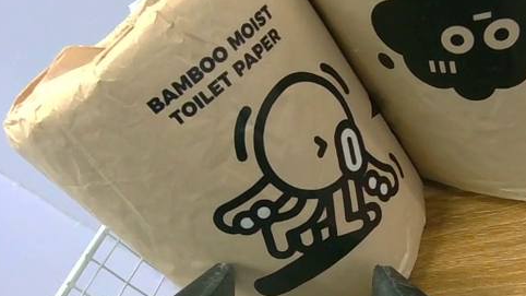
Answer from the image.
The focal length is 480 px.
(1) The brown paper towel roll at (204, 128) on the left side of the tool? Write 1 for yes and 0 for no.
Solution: 1
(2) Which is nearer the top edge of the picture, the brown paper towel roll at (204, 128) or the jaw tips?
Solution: The brown paper towel roll at (204, 128) is nearer the top of the picture than the jaw tips.
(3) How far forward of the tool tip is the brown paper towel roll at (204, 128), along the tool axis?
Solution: 1.6 cm from the fingertips.
